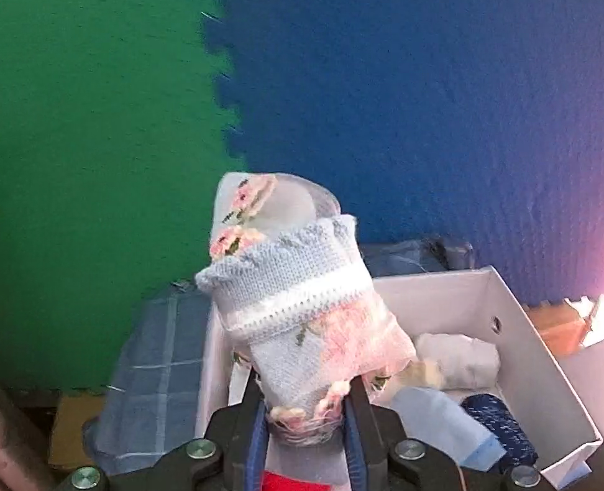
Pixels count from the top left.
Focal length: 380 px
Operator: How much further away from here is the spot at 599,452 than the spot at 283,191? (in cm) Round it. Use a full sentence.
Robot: With the spot at 283,191 set to zero depth, the spot at 599,452 sits at 20 cm.
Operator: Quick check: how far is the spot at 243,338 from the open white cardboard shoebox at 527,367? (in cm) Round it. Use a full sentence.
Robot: distance from the spot at 243,338 to the open white cardboard shoebox at 527,367 is roughly 34 cm
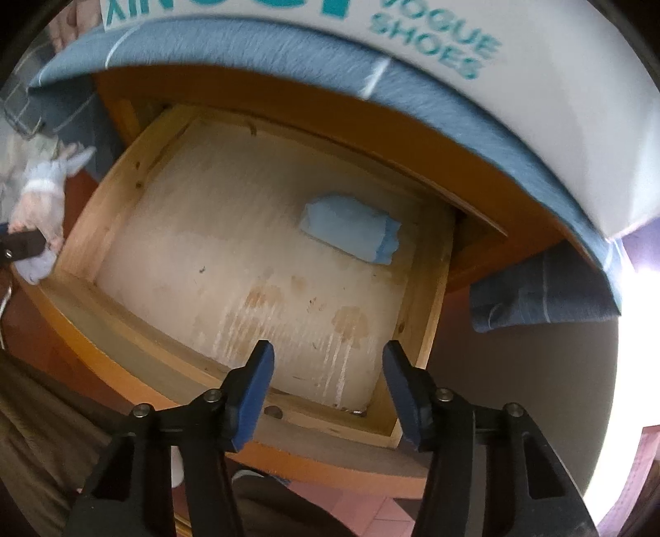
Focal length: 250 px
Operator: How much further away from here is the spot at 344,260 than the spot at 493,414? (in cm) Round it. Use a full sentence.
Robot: With the spot at 493,414 set to zero depth, the spot at 344,260 sits at 20 cm.
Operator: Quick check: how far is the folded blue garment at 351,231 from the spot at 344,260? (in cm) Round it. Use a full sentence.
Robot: distance from the folded blue garment at 351,231 to the spot at 344,260 is roughly 4 cm
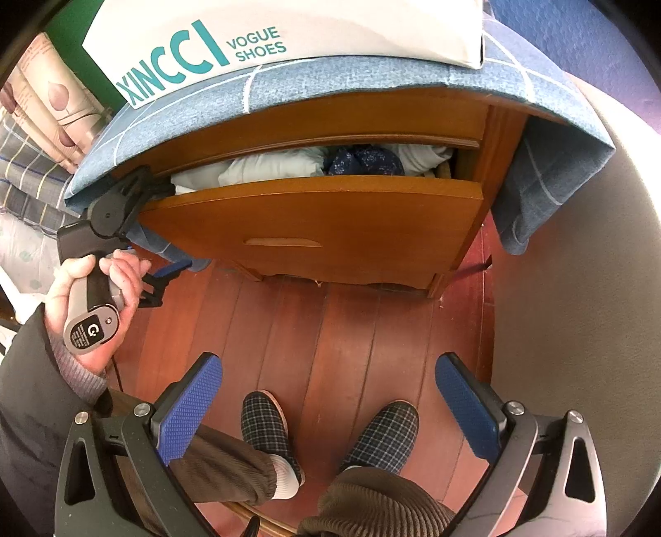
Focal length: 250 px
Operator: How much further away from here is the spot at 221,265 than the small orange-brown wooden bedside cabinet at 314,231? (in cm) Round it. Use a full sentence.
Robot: With the small orange-brown wooden bedside cabinet at 314,231 set to zero depth, the spot at 221,265 sits at 43 cm.
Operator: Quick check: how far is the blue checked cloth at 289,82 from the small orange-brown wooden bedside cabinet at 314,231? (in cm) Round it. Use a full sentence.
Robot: distance from the blue checked cloth at 289,82 to the small orange-brown wooden bedside cabinet at 314,231 is roughly 16 cm
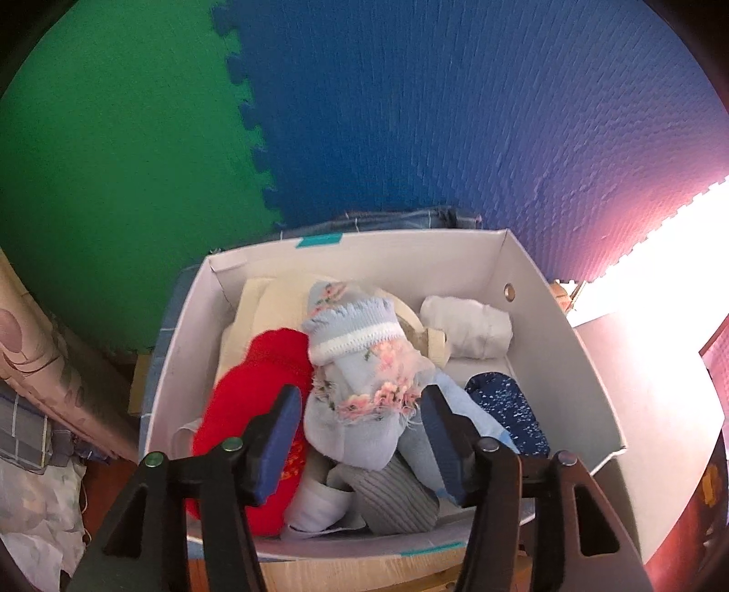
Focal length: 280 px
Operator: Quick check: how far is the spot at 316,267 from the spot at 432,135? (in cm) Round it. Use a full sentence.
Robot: distance from the spot at 316,267 to the spot at 432,135 is roughly 27 cm
